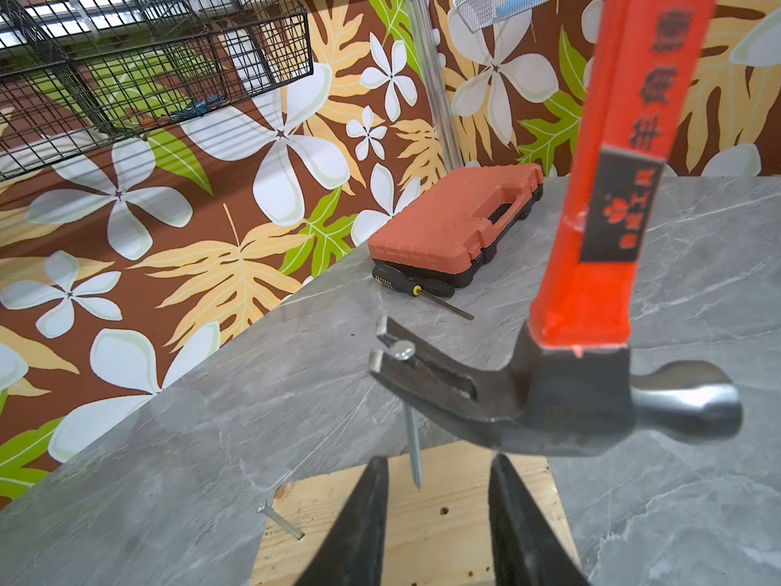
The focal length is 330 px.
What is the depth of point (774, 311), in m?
0.29
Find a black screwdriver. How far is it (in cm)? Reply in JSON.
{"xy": [415, 289], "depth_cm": 45.4}
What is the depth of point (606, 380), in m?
0.09
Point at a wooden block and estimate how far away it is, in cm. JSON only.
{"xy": [427, 528], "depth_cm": 20.4}
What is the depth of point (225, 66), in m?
0.47
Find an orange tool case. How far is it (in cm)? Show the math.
Pixel: (456, 218)
Endpoints: (386, 286), (536, 164)
Size in pixels = √((536 − 386)² + (286 − 164)²) = 193 px
Actual size ≈ 31.0 cm
Distance = focal length × actual size / size in pixels = 330 × 31.0 / 193 = 53.0 cm
